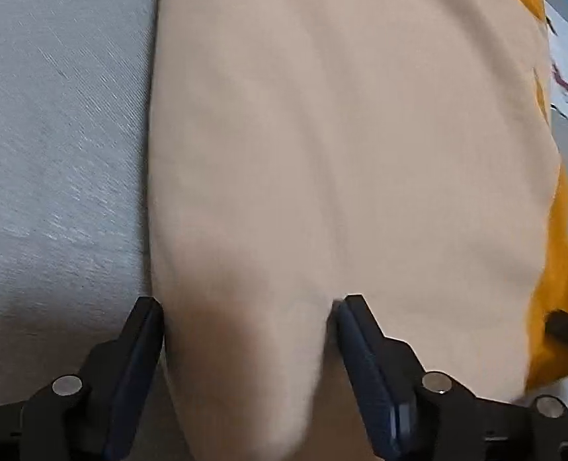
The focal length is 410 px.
Which object, pixel (495,369) or the beige-and-mustard garment at (348,81), has more distance to the camera? Reply in plain English.
Pixel (495,369) is the more distant one.

What distance separates pixel (67,224) from the camera in m? Reply in plain English.
0.142 metres or so.

Which has the larger distance to the camera, pixel (309,26) or pixel (511,136)? Reply in plain English.
Pixel (511,136) is further.

How far is pixel (350,146) from me, looking through this camera in m? Reply in plain English.
It's roughly 0.143 metres from the lens.

Is it pixel (250,438) or pixel (361,50) that's farther from the camera? Reply in plain English.
I think pixel (361,50).

How far is pixel (361,50) away from the beige-and-mustard garment at (348,81) in m? Reply in plain English.
They're about 0.020 metres apart.

Give the 3D distance separating pixel (309,26) and pixel (495,369). I need it in m. Reply in plain English.
Close to 0.197 metres.

Distance of pixel (511,136) relative to pixel (350,146) in m? Reply in plain English.
Close to 0.126 metres.

